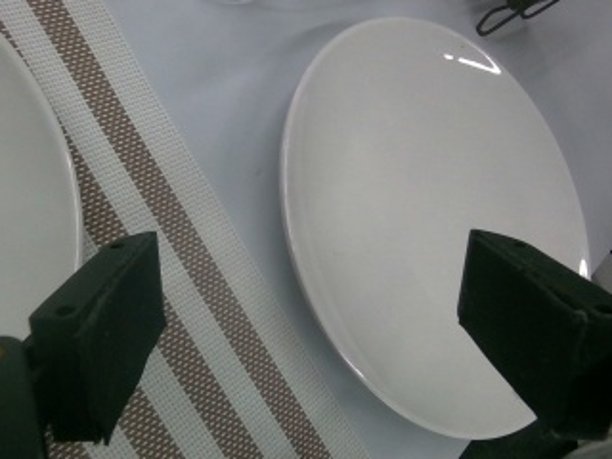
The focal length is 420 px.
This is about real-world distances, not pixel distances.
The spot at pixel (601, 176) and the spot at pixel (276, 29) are 11.3 inches apart.
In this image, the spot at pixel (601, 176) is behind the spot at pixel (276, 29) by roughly 5.5 inches.
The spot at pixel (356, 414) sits 7.1 inches from the camera.
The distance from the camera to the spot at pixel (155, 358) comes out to 5.5 inches.
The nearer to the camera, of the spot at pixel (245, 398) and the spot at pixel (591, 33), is the spot at pixel (245, 398).
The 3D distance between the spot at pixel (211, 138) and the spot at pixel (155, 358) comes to 3.5 inches.
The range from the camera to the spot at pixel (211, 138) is 6.7 inches.
